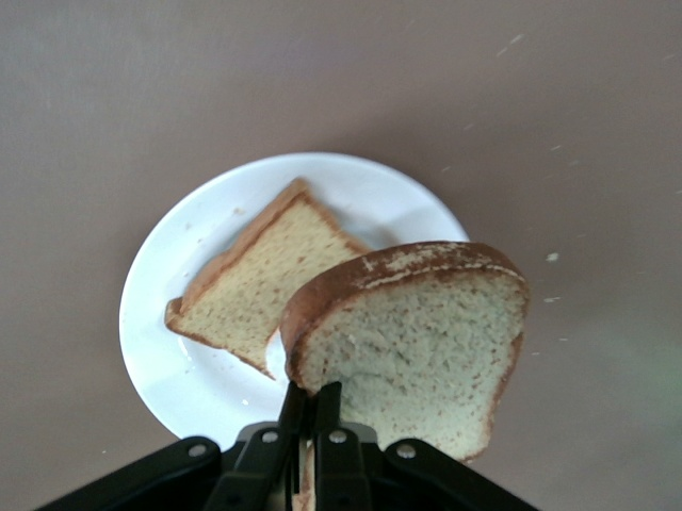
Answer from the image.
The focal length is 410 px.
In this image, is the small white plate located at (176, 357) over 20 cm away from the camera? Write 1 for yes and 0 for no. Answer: 1
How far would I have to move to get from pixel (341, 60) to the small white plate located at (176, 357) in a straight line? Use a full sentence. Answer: The segment joining pixel (341, 60) and the small white plate located at (176, 357) has a length of 20.4 cm.
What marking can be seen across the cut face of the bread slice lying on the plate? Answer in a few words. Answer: Small brown specks
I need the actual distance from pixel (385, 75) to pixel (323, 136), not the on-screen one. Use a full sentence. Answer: Taking depth into account, pixel (385, 75) and pixel (323, 136) are 5.2 cm apart.
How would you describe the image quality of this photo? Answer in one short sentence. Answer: The photo is slightly soft and hazy, with muted colours.
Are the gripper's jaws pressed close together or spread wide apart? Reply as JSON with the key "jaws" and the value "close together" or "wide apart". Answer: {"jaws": "close together"}
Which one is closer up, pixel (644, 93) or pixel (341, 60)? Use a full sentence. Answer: Looking at pixel (644, 93) and pixel (341, 60), what sits nearer the lens is pixel (341, 60).
